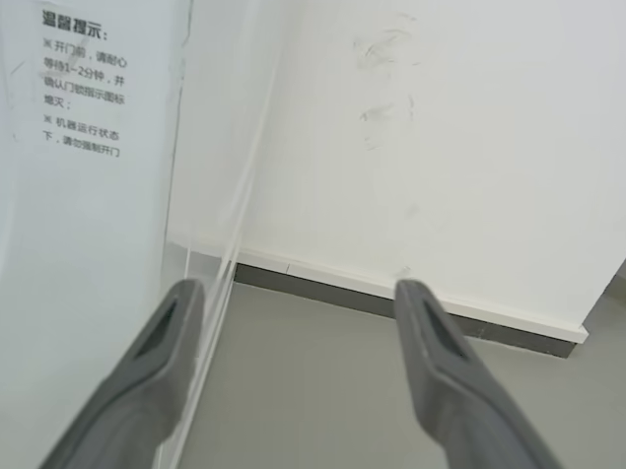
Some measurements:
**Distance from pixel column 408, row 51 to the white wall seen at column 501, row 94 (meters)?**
0.15 m

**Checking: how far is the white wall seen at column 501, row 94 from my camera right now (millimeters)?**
752 mm

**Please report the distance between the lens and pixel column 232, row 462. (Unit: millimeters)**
602 mm

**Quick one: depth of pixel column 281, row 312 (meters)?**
0.90 m

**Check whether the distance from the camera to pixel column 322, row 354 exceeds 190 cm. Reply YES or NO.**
NO

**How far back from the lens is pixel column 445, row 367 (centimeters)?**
8 cm

